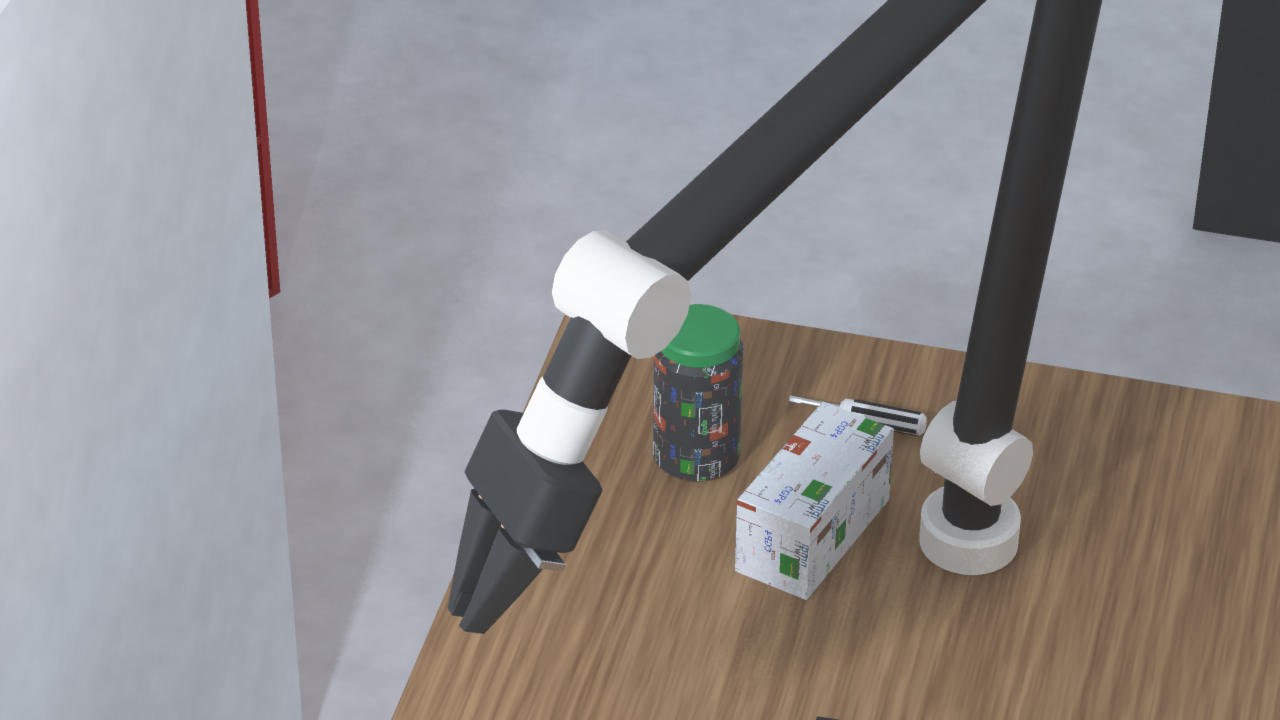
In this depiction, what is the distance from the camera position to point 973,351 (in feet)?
8.438

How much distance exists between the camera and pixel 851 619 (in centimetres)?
262.8

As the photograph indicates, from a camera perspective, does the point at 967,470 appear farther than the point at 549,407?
Yes

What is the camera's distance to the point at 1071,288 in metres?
3.980

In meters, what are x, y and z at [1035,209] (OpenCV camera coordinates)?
(0.282, -0.107, 2.493)

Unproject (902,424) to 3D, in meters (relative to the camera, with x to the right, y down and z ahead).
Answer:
(0.209, 0.051, 2.783)

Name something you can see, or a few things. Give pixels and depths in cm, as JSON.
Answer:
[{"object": "jar", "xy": [699, 397], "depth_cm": 268.5}]

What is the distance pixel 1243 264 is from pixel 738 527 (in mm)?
1530

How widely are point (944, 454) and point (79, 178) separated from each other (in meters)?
0.671

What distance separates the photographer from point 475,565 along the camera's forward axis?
87.23 inches

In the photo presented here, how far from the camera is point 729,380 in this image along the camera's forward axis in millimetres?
2687

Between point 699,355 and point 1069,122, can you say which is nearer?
point 1069,122

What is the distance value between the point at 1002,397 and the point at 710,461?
0.866 feet

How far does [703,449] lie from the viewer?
8.921ft

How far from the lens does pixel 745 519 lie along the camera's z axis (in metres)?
2.628

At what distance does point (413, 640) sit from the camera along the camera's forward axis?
353.0 centimetres

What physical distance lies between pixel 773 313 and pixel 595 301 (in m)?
1.832

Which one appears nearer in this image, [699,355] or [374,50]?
[699,355]
